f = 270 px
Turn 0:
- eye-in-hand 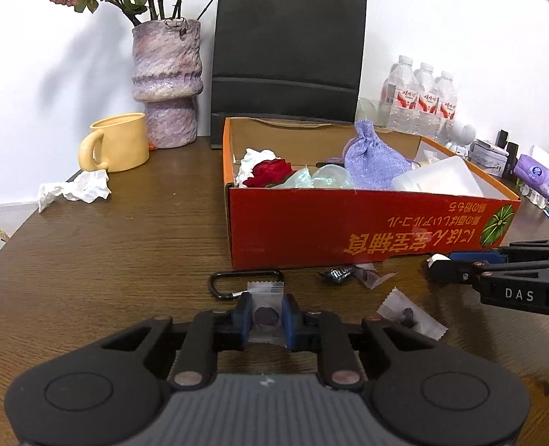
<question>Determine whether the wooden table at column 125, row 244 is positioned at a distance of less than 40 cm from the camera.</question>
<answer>Yes</answer>
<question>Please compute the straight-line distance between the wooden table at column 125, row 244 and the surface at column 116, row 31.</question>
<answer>Roughly 51.9 cm</answer>
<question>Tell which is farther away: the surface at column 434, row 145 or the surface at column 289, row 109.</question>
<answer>The surface at column 289, row 109</answer>
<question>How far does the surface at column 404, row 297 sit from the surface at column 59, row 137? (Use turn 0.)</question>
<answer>Roughly 76.7 cm</answer>
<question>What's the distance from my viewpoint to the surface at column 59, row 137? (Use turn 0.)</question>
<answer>Roughly 49.6 cm</answer>
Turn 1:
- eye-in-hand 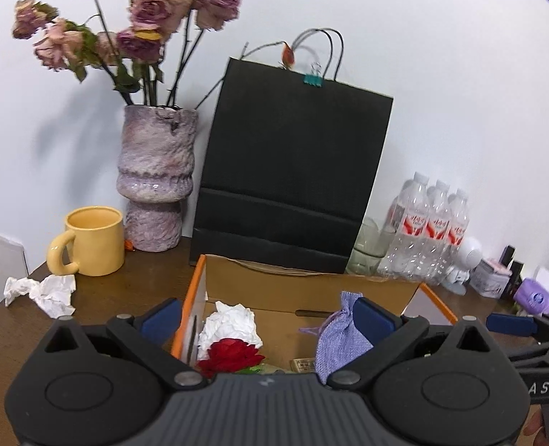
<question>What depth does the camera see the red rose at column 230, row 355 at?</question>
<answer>Roughly 21.4 cm</answer>
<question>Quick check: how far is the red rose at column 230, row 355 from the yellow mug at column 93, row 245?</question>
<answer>Roughly 24.5 cm</answer>
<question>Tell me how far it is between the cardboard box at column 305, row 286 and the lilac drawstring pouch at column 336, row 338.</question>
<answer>Roughly 10.0 cm</answer>
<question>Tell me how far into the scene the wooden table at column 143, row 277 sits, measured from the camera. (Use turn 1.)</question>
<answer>Roughly 35.8 cm</answer>
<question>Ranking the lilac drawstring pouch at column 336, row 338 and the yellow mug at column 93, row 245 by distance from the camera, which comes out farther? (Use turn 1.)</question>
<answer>The yellow mug</answer>
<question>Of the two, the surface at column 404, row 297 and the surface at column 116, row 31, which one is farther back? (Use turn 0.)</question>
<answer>The surface at column 116, row 31</answer>
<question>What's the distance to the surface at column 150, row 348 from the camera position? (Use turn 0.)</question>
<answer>Roughly 6.8 cm</answer>
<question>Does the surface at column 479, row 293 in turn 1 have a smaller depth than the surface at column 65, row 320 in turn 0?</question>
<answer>No</answer>
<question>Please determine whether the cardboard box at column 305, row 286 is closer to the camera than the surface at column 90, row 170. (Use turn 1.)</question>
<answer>Yes</answer>
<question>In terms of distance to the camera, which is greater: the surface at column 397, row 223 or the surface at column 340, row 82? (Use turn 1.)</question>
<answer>The surface at column 397, row 223</answer>
